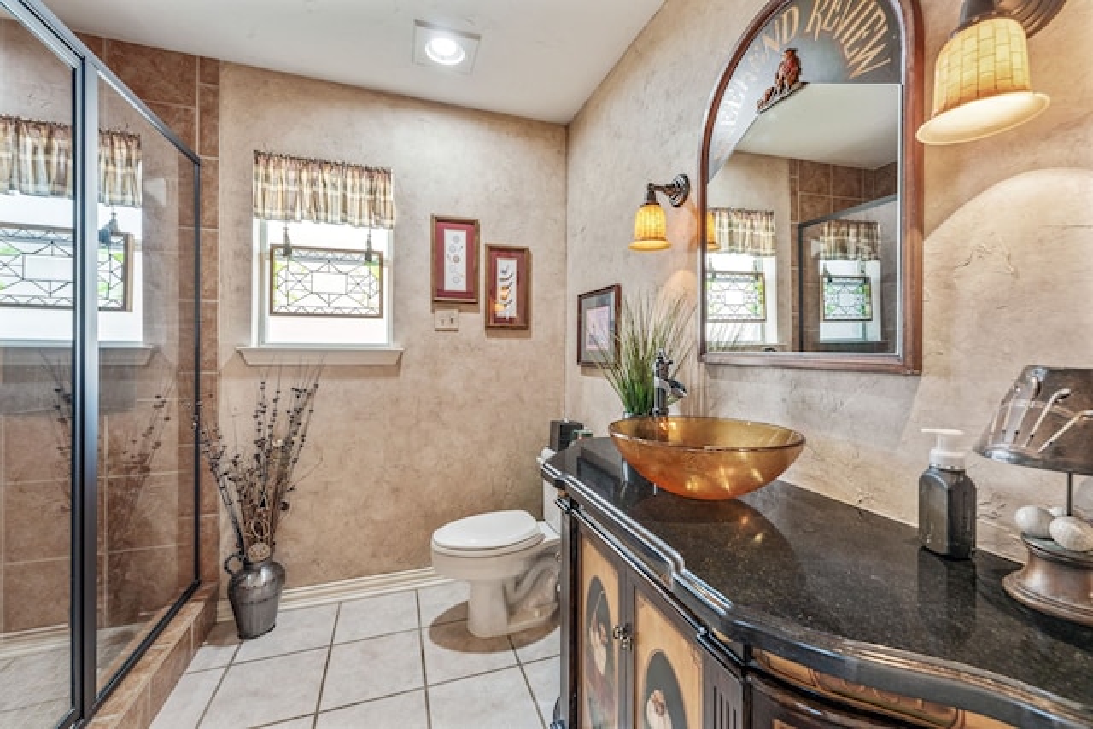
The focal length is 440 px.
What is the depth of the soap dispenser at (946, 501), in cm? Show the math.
Edges: (947, 428), (946, 558)
Real size ≈ 20.4 cm
Apparent size = √((947 - 946)² + (558 - 428)²) = 130 px
Depth = focal length × real size / apparent size = 440 × 20.4 / 130 = 69.0 cm
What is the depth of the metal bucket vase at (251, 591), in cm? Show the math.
Edges: (245, 555), (245, 640)
Real size ≈ 36.7 cm
Apparent size = 640 - 555 = 85 px
Depth = focal length × real size / apparent size = 440 × 36.7 / 85 = 190.0 cm
